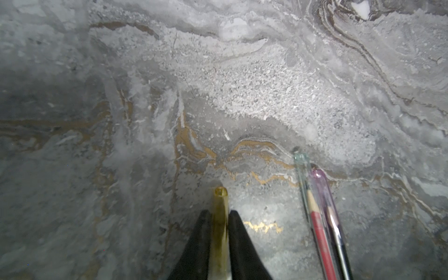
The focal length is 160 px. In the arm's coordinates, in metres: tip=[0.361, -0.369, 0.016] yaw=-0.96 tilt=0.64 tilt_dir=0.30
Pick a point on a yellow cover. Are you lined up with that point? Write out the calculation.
Yellow cover: pixel (220, 197)
Where the gripper would land if lowered straight down: (220, 221)
Gap right in the image ≈ -0.001 m
Gap up in the image ≈ 0.013 m
Image right, in the arm's axes = (cos(yaw), sin(yaw)) = (cos(-0.96), sin(-0.96)) = (0.574, -0.819)
Image up, in the arm's axes = (-sin(yaw), cos(yaw)) = (0.819, 0.574)
Move = gap right × image right + gap up × image up = -0.001 × (0.574, -0.819) + 0.013 × (0.819, 0.574) = (0.010, 0.008) m
Target = tip + move = (0.361, -0.369) + (0.010, 0.008) = (0.371, -0.361) m
Distance to move = √(0.010² + 0.008²) = 0.013 m
Lined up (within 0.02 m)? 0.013 < 0.02, so yes
